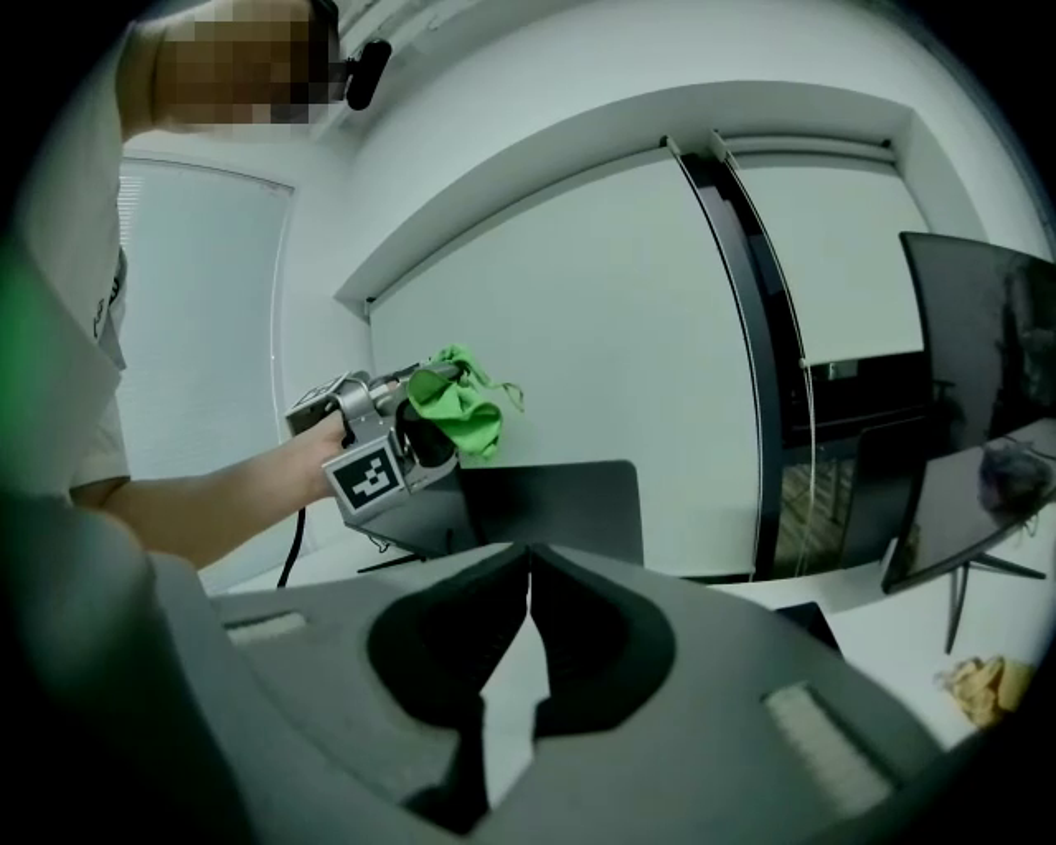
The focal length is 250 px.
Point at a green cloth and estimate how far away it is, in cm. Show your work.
Position in the image: (456, 406)
Edges: (423, 369), (501, 427)
Apparent size = sqrt((501 - 423)^2 + (427 - 369)^2) = 97 px
Actual size ≈ 10.0 cm
Distance from the camera = focal length * actual size / apparent size = 250 * 10.0 / 97 = 25.8 cm
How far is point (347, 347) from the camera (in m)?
0.925
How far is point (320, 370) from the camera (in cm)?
82.6
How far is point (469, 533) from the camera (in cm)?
38.5
